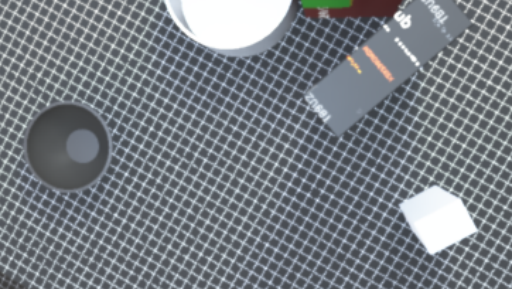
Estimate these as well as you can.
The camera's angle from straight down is 7°.
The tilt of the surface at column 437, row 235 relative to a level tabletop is 0°.
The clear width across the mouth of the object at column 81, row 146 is 77 mm.
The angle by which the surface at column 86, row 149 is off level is 0°.
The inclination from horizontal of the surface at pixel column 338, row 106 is 0°.
